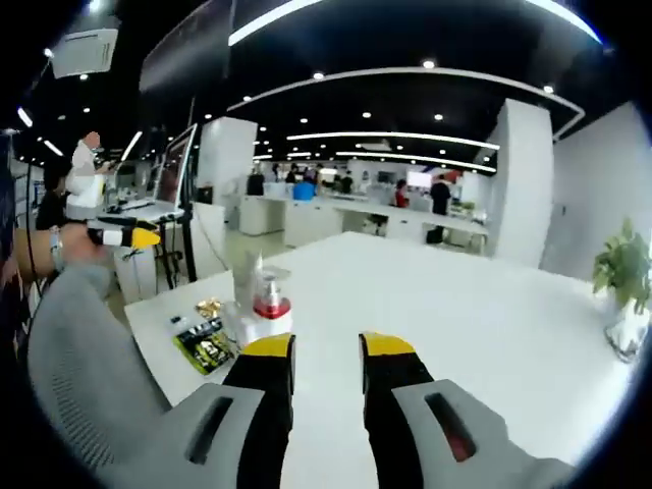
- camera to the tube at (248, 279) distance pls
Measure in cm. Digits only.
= 24.6
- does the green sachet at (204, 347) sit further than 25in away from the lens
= No.
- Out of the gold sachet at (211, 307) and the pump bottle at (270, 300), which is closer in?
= pump bottle
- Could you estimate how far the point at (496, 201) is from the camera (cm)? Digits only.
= 211.6
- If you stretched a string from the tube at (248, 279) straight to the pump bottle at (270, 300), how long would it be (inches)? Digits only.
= 1.7
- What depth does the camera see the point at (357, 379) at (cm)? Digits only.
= 26.4
